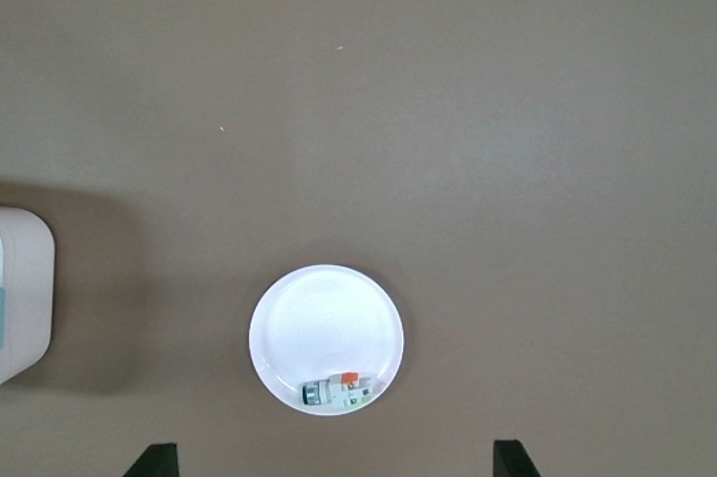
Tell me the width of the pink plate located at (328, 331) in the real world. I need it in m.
0.183 metres
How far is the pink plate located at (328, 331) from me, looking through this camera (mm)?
641 millimetres
